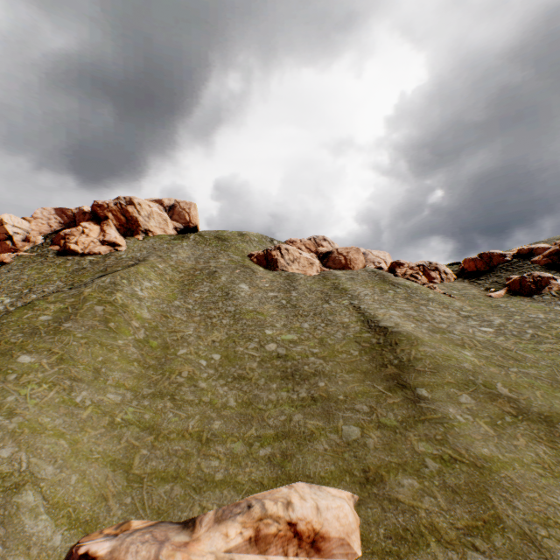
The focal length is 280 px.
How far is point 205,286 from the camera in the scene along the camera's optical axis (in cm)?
4509

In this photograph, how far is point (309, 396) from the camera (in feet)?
71.1

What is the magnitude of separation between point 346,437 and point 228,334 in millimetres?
18017

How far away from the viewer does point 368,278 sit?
50.1 meters

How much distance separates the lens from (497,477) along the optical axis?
13883 millimetres

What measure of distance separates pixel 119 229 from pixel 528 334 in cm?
7739

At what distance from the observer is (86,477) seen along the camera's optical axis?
14172 millimetres

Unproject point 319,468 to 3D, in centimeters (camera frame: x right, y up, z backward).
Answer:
(222, -1050, -1559)

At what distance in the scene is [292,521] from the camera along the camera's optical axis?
36.9ft

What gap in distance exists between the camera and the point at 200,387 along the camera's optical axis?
919 inches

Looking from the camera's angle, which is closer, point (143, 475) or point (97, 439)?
point (143, 475)

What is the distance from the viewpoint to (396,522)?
1246 cm

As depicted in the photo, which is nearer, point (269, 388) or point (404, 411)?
point (404, 411)

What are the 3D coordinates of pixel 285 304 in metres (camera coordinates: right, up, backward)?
(0.83, -3.62, -40.66)

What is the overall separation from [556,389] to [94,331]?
127ft

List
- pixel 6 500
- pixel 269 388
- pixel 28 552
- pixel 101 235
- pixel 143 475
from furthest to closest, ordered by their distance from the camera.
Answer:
pixel 101 235 → pixel 269 388 → pixel 143 475 → pixel 6 500 → pixel 28 552

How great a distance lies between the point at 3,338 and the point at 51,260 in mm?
39704

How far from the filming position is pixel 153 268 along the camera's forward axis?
47031 mm

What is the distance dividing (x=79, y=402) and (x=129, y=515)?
8804mm

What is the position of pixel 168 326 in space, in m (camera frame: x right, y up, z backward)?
(-12.79, -5.37, -32.09)

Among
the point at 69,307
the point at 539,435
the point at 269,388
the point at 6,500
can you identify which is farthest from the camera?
the point at 69,307

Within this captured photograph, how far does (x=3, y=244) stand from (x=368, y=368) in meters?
76.2

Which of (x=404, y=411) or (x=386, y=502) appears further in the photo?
(x=404, y=411)
